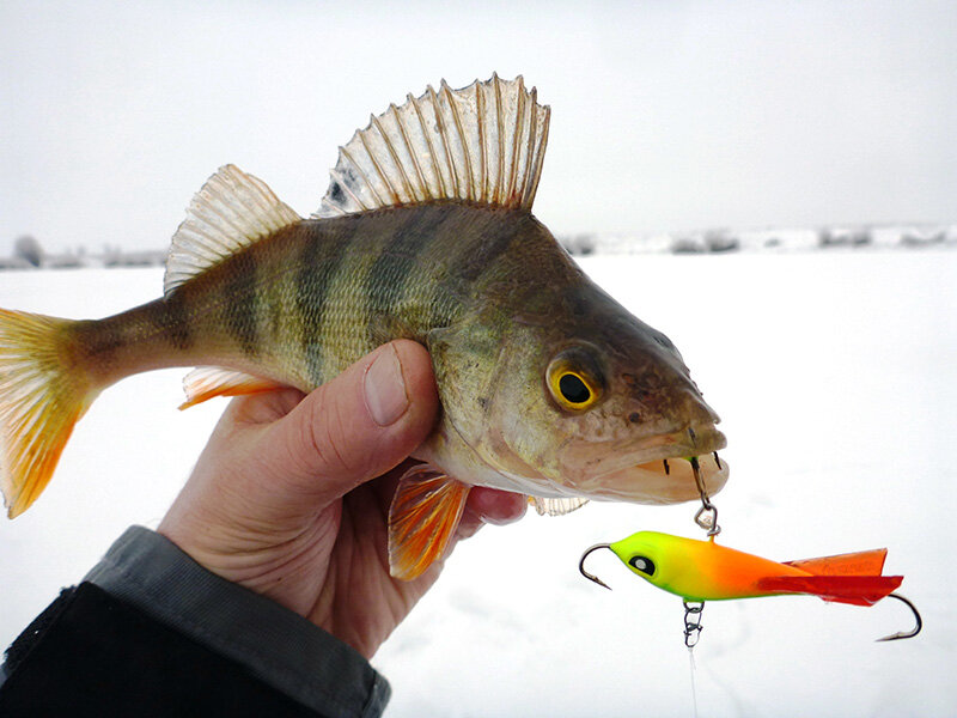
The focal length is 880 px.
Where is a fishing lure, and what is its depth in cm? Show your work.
Pixel: (749, 574)
Endpoints: (581, 558), (912, 603)
Apparent size = √((912 − 581)² + (603 − 558)²) = 334 px
Real size ≈ 7.6 cm
Depth = focal length × real size / apparent size = 880 × 7.6 / 334 = 20.0 cm
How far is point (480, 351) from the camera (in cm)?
22.3
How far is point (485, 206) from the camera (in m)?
0.248
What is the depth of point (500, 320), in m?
0.223
